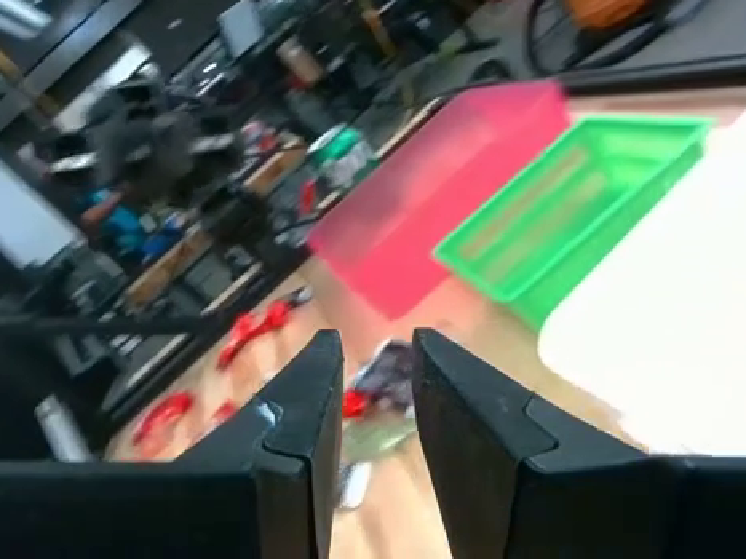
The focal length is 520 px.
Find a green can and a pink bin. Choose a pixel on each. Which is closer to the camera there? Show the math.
Green can: at (344, 157), depth ≈ 62.1 cm
Pink bin: at (489, 146), depth ≈ 43.7 cm
Compare the depths: 43.7 < 62.1
Closer to the camera: pink bin
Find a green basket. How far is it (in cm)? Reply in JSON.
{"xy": [531, 241], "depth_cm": 38.8}
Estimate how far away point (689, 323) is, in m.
0.212
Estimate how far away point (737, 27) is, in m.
2.031
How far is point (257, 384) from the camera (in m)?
0.562
